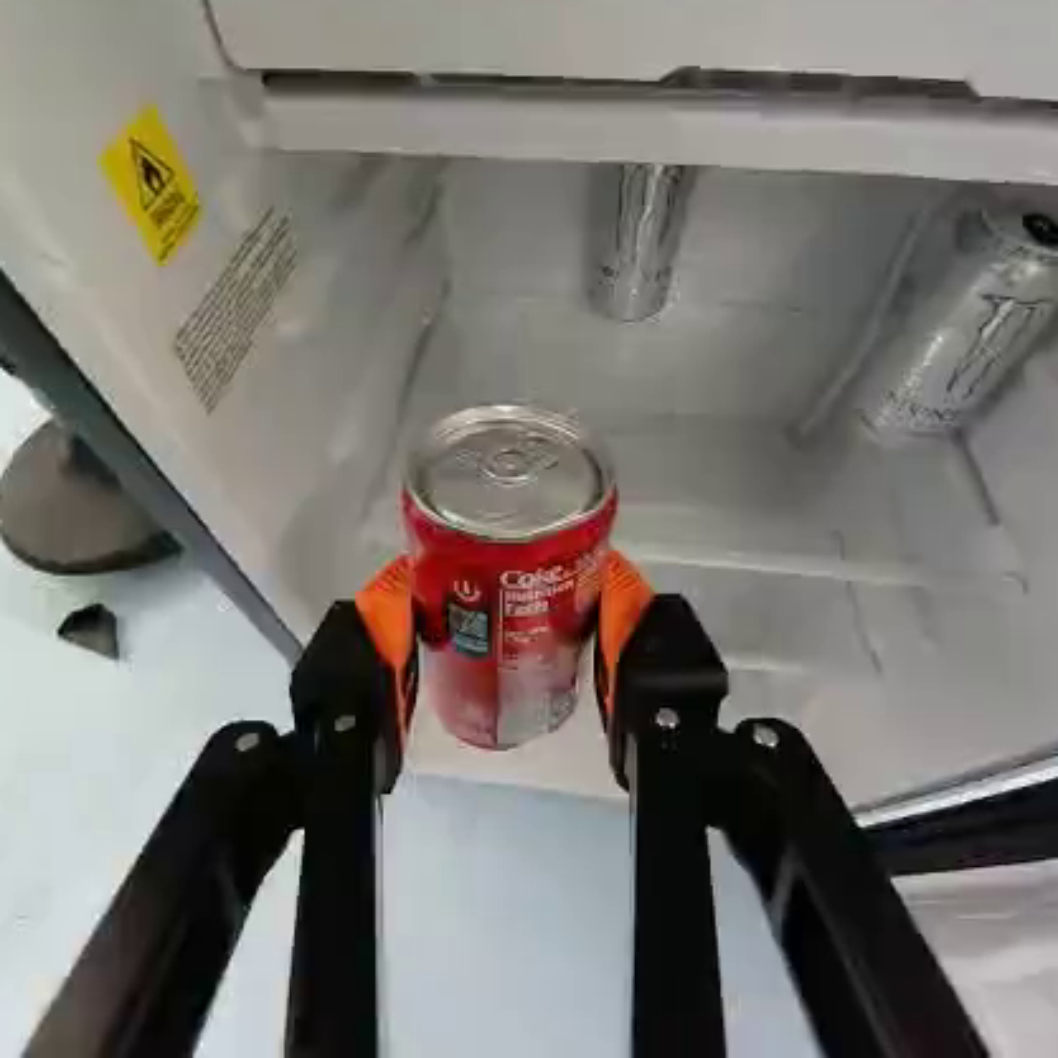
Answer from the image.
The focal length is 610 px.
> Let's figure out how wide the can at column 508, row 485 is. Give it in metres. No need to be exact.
Approximately 0.05 metres.
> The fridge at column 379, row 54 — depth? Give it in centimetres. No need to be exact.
Approximately 17 centimetres.
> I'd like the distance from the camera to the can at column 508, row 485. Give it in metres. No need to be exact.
Approximately 0.15 metres.
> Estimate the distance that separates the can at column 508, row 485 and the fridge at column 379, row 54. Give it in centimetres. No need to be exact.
Approximately 13 centimetres.
